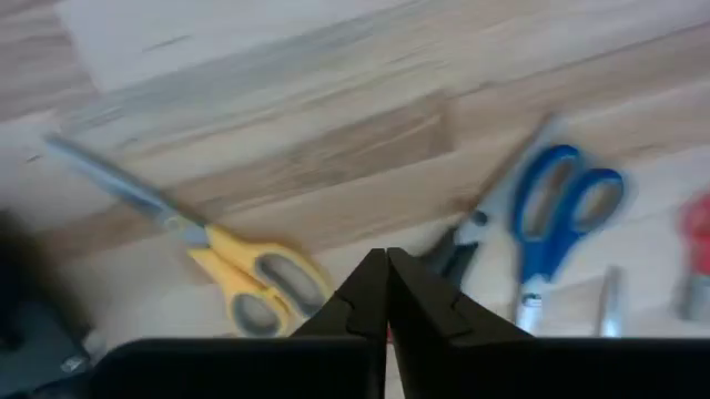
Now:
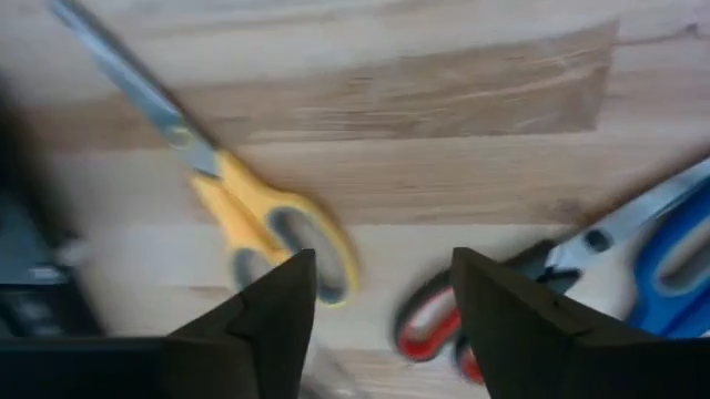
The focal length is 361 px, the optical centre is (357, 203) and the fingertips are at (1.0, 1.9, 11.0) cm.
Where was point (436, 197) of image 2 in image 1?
[371, 217]
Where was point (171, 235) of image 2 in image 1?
[175, 302]
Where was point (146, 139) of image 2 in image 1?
[145, 231]
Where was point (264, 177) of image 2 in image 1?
[245, 236]
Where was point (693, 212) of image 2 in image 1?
[529, 186]
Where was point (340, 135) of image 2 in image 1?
[294, 192]
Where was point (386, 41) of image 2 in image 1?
[310, 125]
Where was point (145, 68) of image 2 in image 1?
[140, 179]
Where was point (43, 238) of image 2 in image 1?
[68, 334]
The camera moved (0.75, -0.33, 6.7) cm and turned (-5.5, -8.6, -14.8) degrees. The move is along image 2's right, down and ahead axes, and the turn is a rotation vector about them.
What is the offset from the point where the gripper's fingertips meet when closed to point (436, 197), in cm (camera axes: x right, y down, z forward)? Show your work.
Same point in image 1: (371, 217)
Lens distortion: small, but the parallax is too slight for a reliable depth
Estimated depth ≈ 16.9 cm
Right of the camera = (x - centre x) * depth / focal length = (436 - 357) * 16.9 / 361 = 3.7 cm
Down from the camera = (y - centre y) * depth / focal length = (197 - 203) * 16.9 / 361 = -0.3 cm
From the fingertips = (right, down, depth) - fingertips = (3.7, -0.3, 16.9) - (1.0, 1.9, 11.0) = (2.7, -2.2, 5.9) cm
If I closed now, would that point be between the fingertips? no
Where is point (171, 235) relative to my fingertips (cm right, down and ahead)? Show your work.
Same point in image 1: (175, 302)
Lens distortion: small
With the camera's turn undone = (175, 302) rotated by (5.5, 8.6, 14.8) degrees = (227, 222)
Disparity in x = 227 - 171 = 56 px
Pixels from centre = 227 - 357 = -130 px
Depth = (focal length * move right - pixels from centre * move ahead) / disparity = (361 * 0.75 - (-130) * 6.7) / 56 = (270.75 - (-871)) / 56 = 1141.75 / 56 = 20.4 cm
Right of the camera = (x - centre x) * depth / focal length = (171 - 357) * 20.4 / 361 = -10.5 cm
Down from the camera = (y - centre y) * depth / focal length = (235 - 203) * 20.4 / 361 = 1.8 cm
From the fingertips = (right, down, depth) - fingertips = (-10.5, 1.8, 20.4) - (1.0, 1.9, 11.0) = (-11.5, -0.1, 9.4) cm
If I closed now, would that point be between the fingertips? no
